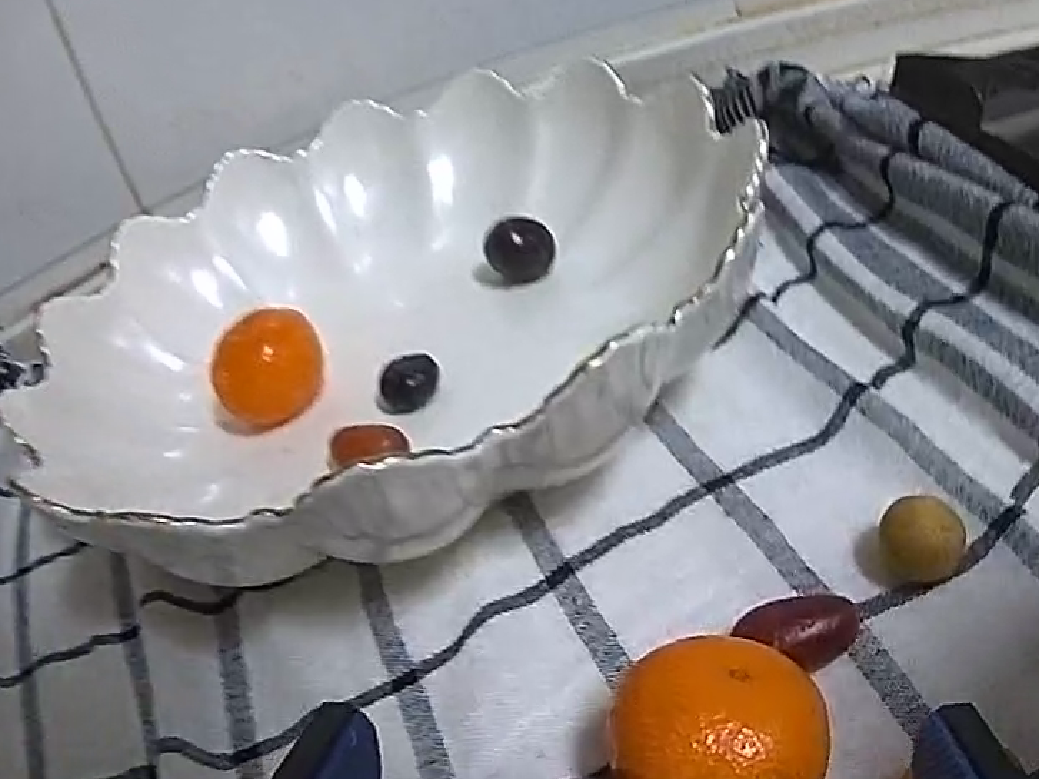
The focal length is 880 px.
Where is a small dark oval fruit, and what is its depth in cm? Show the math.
Pixel: (816, 625)
Edges: (763, 603), (851, 645)
Size in the image = √((851 - 763)² + (645 - 603)²) = 98 px
Actual size ≈ 2.4 cm
Distance = focal length × actual size / size in the image = 880 × 2.4 / 98 = 21.6 cm
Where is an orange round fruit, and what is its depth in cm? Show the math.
Pixel: (722, 728)
Edges: (612, 741), (829, 741)
Size in the image = 829 - 612 = 217 px
Actual size ≈ 4.4 cm
Distance = focal length × actual size / size in the image = 880 × 4.4 / 217 = 17.8 cm
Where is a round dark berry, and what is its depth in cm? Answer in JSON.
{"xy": [523, 250], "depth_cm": 33.3}
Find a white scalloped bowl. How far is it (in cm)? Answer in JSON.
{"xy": [365, 225], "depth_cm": 38.2}
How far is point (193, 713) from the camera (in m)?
0.228
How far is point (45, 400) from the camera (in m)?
0.262
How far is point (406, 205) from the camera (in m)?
0.386
